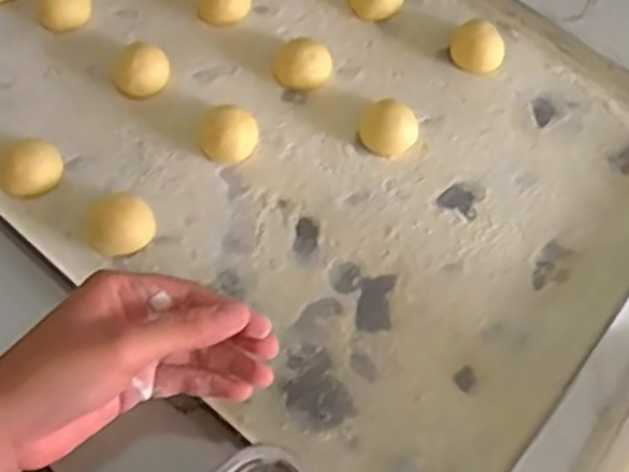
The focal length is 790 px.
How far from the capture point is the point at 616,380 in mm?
511

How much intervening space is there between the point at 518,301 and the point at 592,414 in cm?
8.6

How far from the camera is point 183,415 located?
0.496m

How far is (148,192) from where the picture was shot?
563mm

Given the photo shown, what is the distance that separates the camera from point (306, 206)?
0.567 meters

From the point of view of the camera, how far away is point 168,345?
1.177 ft

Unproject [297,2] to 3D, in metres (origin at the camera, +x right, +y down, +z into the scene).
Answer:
(-0.014, -0.195, 0.646)

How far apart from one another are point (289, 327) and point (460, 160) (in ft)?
0.592

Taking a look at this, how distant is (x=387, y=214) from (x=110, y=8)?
288mm

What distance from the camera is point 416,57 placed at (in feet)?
2.061

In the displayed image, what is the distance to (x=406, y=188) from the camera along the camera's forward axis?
572 mm

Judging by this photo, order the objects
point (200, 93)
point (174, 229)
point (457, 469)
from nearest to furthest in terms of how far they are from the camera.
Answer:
point (457, 469) → point (174, 229) → point (200, 93)

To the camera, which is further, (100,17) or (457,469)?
(100,17)

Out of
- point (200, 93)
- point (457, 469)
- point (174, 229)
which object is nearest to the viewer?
point (457, 469)

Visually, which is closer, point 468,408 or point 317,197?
point 468,408

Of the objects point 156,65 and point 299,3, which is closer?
point 156,65

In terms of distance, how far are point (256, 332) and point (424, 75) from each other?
0.316 meters

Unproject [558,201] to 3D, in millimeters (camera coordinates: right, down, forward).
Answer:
(180, -26, 573)

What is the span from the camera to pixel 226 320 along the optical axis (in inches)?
14.61

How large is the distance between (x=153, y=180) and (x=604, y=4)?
0.407 meters

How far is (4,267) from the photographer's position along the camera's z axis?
1.822 feet

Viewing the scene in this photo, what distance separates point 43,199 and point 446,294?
0.946 ft

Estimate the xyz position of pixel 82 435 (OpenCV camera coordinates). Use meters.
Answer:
(-0.108, 0.093, 0.380)
